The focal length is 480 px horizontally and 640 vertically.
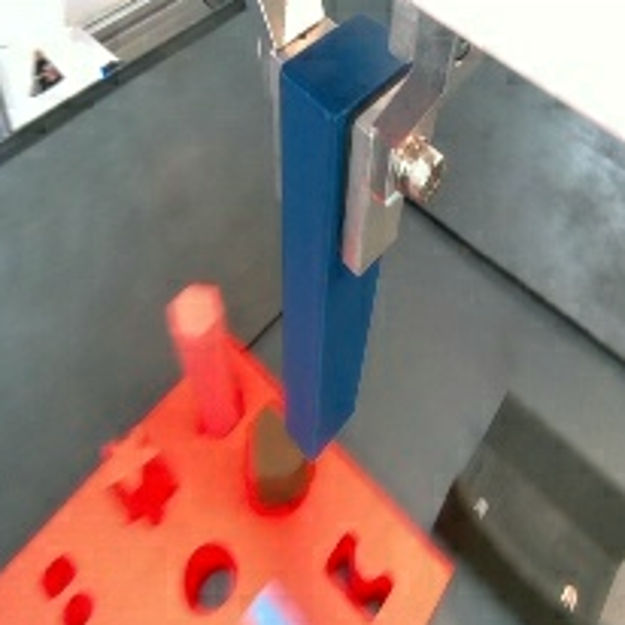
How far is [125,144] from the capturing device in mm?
402

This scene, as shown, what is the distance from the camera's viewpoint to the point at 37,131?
0.376m

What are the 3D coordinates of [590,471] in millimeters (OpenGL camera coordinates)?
(219, -94, -377)

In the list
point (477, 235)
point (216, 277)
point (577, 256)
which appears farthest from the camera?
point (477, 235)

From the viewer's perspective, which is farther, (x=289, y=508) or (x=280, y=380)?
(x=280, y=380)

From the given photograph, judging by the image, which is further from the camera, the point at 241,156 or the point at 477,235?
the point at 477,235

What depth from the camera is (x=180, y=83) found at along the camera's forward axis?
42.7 centimetres

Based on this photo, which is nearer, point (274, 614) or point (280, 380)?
point (274, 614)

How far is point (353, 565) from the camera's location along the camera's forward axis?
1.091ft

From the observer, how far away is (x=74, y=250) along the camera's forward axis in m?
0.380

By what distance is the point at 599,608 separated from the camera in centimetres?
35.5

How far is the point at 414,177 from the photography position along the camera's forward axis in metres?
0.110

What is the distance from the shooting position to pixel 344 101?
0.376 ft

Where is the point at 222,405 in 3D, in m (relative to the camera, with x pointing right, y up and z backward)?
(-0.066, -0.051, -0.349)

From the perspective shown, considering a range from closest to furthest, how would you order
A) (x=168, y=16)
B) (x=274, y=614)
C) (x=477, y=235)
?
(x=274, y=614) < (x=477, y=235) < (x=168, y=16)

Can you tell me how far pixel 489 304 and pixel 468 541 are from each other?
0.211 metres

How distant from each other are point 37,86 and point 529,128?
20.56 inches

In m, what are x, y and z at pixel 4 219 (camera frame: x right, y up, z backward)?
(-0.234, 0.053, -0.352)

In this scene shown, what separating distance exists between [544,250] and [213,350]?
14.32 inches

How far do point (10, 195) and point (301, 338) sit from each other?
296 mm

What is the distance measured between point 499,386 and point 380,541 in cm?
18.8

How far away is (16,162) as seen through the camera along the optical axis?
1.173 ft

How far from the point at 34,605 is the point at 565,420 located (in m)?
0.442
